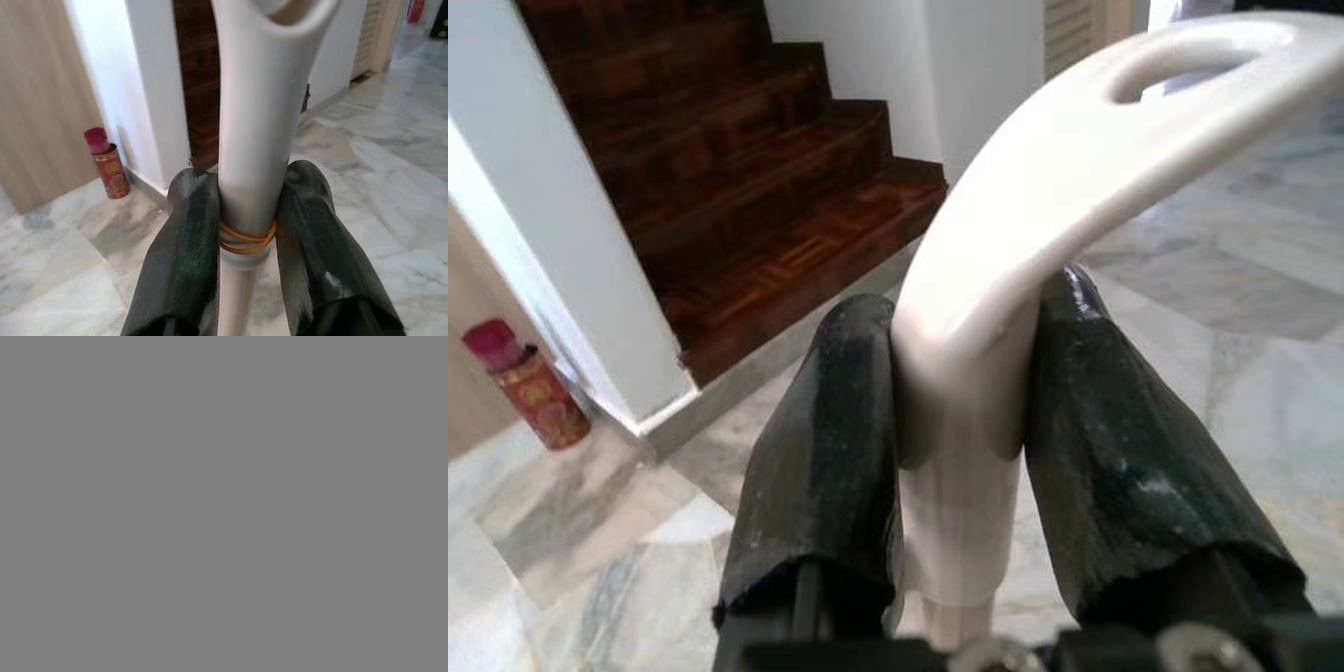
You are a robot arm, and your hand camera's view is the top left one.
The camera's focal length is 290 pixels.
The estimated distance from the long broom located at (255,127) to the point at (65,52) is 121.3 cm.
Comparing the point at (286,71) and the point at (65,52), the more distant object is the point at (65,52).
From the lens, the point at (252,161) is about 7.4 cm away.
